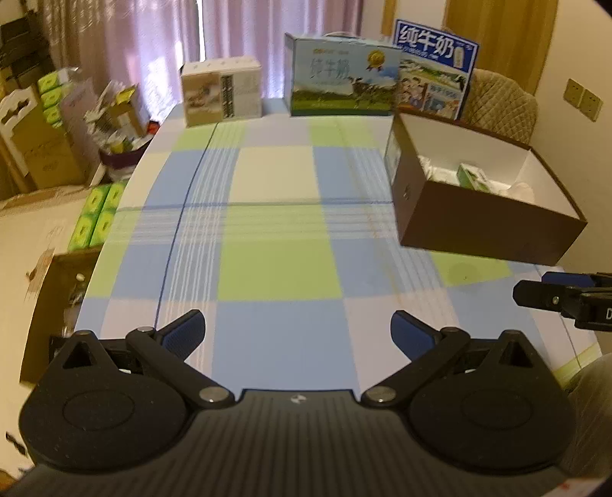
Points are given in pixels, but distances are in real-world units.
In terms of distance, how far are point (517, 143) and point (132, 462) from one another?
0.70 meters

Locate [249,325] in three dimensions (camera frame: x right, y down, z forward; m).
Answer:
(-0.054, 0.090, 0.303)

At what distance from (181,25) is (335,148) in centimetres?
128.6

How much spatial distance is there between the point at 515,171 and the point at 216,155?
660 mm

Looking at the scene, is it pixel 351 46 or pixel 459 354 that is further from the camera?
pixel 351 46

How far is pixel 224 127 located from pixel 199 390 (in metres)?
0.64

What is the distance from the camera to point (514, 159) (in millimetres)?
484

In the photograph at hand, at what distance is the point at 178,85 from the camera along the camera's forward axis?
4.435 ft

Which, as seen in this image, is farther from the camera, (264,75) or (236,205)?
(264,75)

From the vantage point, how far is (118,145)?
36.15 inches

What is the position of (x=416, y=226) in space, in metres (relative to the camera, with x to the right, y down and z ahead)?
(0.160, -0.022, 0.363)

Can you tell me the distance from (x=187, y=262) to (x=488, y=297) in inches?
16.56

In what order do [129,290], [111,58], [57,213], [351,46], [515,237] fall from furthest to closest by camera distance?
[111,58], [57,213], [351,46], [515,237], [129,290]

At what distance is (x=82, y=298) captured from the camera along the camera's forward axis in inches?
21.88

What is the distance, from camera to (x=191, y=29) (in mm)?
1109

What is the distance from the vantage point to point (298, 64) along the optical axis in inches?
21.74

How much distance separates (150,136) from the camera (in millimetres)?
1025

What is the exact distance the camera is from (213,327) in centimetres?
29.9

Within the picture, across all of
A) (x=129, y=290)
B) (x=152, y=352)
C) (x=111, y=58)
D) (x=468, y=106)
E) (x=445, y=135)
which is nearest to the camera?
(x=152, y=352)

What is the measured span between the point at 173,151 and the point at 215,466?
0.60m

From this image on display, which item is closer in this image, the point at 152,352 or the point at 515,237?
the point at 152,352

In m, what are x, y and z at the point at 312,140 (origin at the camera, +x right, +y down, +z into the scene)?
(0.030, -0.218, 0.580)

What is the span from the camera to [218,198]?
444 millimetres
